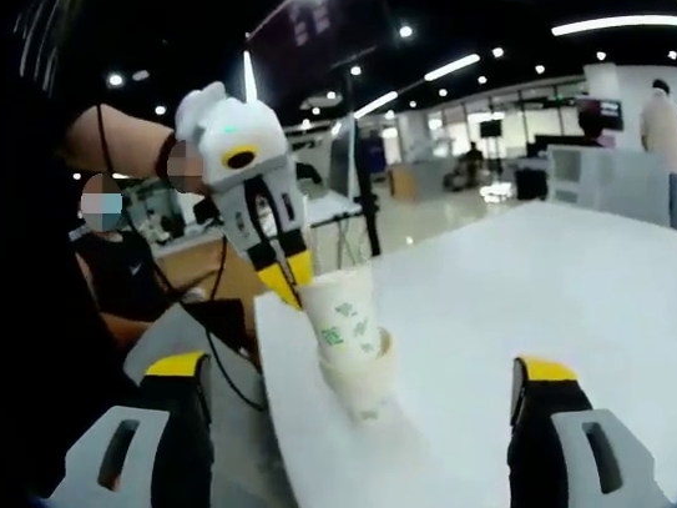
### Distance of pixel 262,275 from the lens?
222 millimeters

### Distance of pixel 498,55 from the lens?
2767 millimeters

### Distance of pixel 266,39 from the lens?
673 millimeters

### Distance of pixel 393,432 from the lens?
238 millimeters

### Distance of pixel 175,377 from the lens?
76 millimeters

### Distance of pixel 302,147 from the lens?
5575 millimeters

